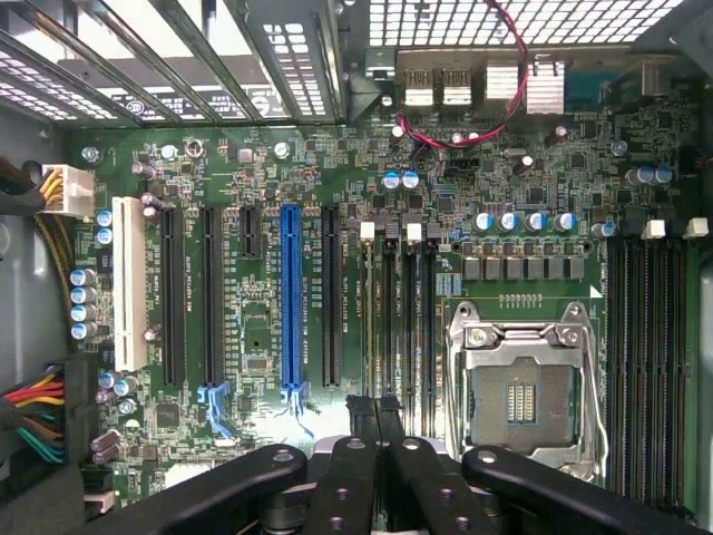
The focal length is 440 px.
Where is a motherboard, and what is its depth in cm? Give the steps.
Location: (287, 272)
Edges: (77, 306), (693, 299)
Size in the image = sqrt((693 - 77)**2 + (306 - 299)**2) = 616 px
Physical size ~ 31.5 cm
Distance = focal length * physical size / size in the image = 440 * 31.5 / 616 = 22.5 cm
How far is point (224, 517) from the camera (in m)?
0.084
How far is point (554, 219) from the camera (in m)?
0.222
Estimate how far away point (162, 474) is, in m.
0.230
